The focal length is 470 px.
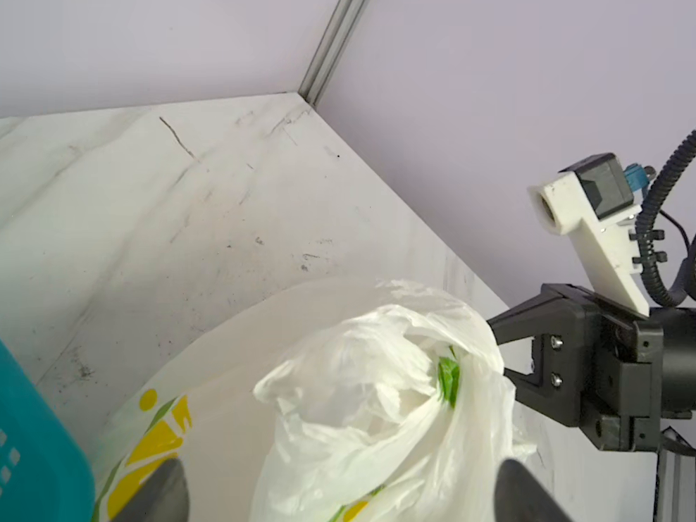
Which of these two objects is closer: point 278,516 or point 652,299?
point 278,516

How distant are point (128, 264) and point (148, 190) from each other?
95 millimetres

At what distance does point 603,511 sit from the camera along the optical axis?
0.519 meters

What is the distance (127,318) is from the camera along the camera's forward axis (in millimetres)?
388

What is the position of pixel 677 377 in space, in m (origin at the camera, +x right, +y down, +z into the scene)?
(0.177, 0.057, 0.262)

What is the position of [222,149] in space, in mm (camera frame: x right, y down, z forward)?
(-157, -131, 581)

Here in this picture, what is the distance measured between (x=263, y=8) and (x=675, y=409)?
60.3 centimetres

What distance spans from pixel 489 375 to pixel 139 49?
528mm

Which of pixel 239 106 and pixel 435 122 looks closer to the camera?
pixel 239 106

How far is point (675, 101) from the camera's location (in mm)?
549

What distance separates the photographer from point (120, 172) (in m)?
0.476

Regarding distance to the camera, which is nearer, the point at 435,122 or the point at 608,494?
the point at 608,494

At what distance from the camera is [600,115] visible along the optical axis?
1.956 feet

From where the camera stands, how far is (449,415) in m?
0.166

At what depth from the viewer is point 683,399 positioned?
26.8 cm

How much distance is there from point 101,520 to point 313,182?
47.3 centimetres

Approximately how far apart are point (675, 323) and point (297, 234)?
14.78 inches

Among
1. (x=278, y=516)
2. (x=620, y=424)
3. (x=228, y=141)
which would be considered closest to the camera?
(x=278, y=516)

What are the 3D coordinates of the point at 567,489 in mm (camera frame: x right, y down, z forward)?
(226, 217, 512)

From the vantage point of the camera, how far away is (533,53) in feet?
2.017

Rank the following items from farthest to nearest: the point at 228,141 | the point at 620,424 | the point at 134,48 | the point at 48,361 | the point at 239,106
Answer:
1. the point at 239,106
2. the point at 228,141
3. the point at 134,48
4. the point at 48,361
5. the point at 620,424

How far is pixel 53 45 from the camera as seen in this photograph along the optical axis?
452 millimetres

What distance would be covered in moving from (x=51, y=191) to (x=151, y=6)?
0.221 metres
